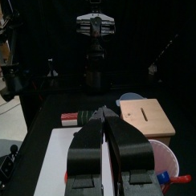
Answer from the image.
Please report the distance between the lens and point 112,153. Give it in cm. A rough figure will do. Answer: about 11cm
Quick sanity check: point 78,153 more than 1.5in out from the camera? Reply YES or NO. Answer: YES
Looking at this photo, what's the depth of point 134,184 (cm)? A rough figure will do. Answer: about 7cm
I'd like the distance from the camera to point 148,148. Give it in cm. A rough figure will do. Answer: about 7cm
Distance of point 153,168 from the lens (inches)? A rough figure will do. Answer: about 3in
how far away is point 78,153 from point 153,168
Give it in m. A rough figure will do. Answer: about 0.04m
